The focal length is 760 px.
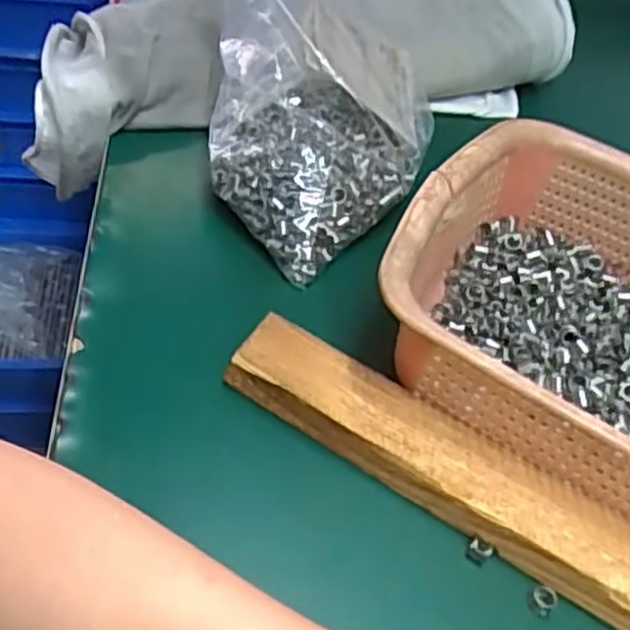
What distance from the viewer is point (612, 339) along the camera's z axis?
1.453 ft

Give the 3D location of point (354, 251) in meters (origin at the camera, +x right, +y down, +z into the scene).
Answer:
(0.024, -0.039, 0.485)

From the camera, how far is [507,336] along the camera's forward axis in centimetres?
43.3

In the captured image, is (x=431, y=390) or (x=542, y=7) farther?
(x=542, y=7)

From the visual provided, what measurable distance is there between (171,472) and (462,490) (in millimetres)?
138

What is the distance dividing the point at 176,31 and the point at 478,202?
27.9 cm

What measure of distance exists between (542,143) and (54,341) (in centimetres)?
84.0

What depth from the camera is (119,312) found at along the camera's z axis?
0.419 meters

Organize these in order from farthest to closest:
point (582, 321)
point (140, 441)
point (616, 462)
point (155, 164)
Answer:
point (155, 164) → point (582, 321) → point (140, 441) → point (616, 462)

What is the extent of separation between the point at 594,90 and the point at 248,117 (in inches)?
25.78

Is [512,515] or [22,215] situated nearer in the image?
[512,515]

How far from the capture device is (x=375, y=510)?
1.196ft

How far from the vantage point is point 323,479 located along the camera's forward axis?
0.374 m

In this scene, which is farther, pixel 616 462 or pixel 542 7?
pixel 542 7

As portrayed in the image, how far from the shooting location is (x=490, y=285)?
18.09 inches

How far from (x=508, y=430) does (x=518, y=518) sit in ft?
0.134

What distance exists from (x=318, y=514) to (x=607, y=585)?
0.417 feet

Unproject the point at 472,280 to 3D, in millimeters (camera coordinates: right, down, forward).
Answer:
(92, -20, 460)

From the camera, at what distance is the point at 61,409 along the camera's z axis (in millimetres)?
361

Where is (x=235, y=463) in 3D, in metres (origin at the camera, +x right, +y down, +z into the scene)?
(-0.040, 0.075, 0.376)

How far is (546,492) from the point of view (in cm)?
36.2

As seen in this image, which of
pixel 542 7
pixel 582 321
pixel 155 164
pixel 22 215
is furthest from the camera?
pixel 22 215

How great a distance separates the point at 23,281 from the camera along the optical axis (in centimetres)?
114.7
